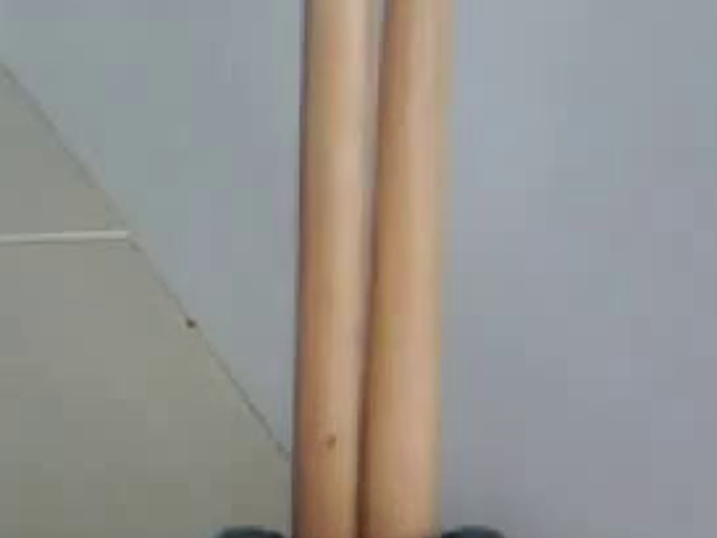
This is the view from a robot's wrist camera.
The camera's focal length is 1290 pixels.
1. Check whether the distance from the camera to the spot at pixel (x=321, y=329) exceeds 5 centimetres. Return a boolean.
True
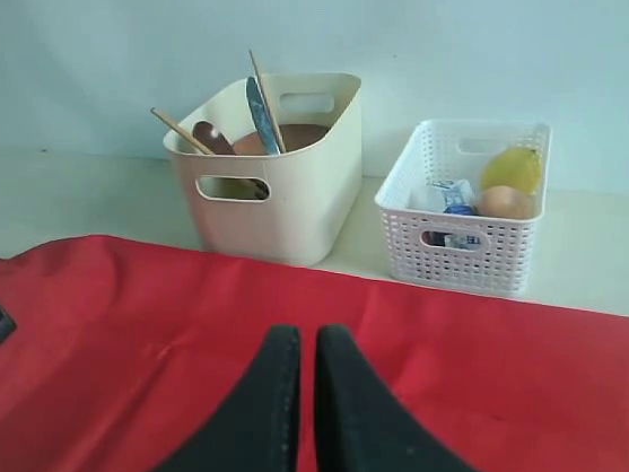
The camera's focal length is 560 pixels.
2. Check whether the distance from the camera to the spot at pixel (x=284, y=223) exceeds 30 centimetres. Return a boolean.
True
